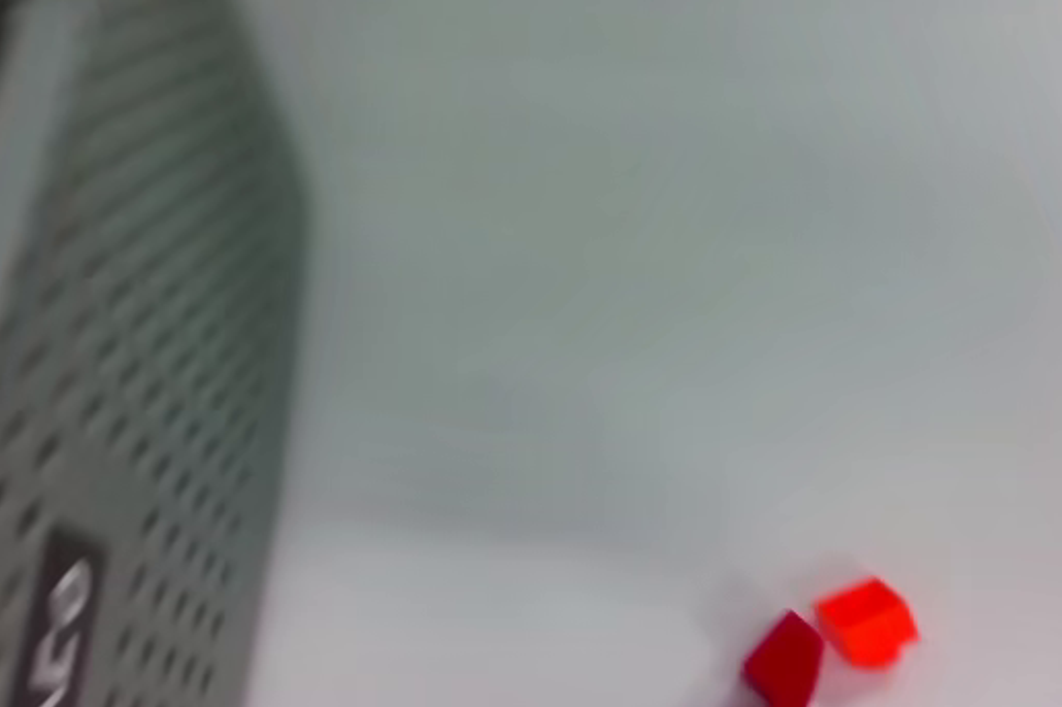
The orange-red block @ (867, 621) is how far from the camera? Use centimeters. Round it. 26 centimetres.
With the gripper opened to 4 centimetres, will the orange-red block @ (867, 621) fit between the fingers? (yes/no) Yes.
